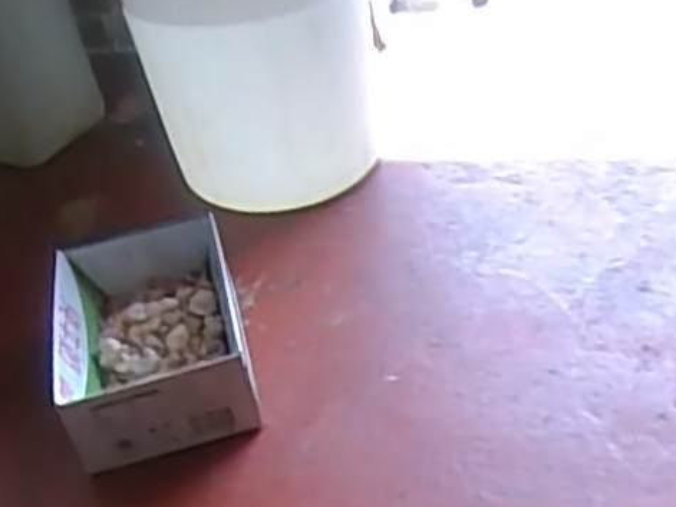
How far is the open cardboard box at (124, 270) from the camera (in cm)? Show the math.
Endpoints: (115, 236), (168, 453)
Actual span ~ 25.7 cm
Span in the image = sqrt((168 - 115)**2 + (453 - 236)**2) = 223 px
Focal length ~ 990 px
Distance = focal length * actual span / span in the image = 990 * 25.7 / 223 = 114.1 cm
